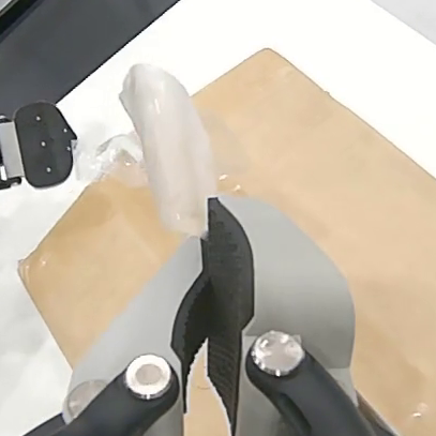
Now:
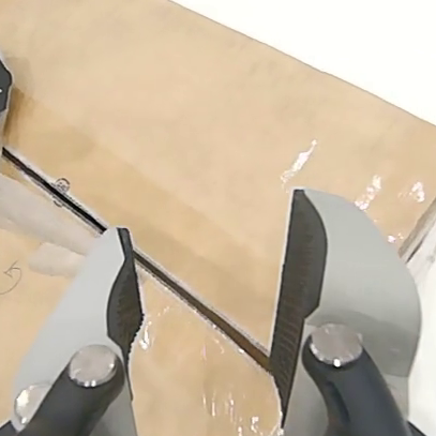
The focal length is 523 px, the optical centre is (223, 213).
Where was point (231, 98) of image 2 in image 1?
out of view
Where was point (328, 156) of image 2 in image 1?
out of view
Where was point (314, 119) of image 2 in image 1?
out of view
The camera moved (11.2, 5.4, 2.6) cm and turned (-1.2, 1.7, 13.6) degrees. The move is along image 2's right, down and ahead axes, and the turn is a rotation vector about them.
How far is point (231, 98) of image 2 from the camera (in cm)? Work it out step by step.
Same point in image 1: out of view, so can't triangulate
Depth ≈ 24.3 cm
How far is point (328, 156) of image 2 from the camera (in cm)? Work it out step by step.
Same point in image 1: out of view, so can't triangulate
Depth ≈ 21.9 cm
